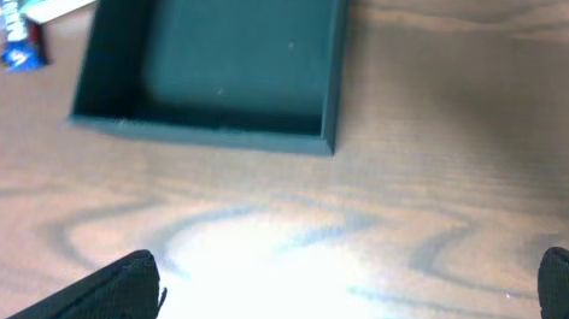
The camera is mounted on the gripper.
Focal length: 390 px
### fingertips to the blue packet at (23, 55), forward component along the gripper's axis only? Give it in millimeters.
290mm

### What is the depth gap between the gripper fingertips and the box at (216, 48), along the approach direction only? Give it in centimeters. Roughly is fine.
31cm

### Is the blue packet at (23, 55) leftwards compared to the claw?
Yep

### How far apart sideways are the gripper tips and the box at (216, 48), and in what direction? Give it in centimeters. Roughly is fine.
12cm to the left

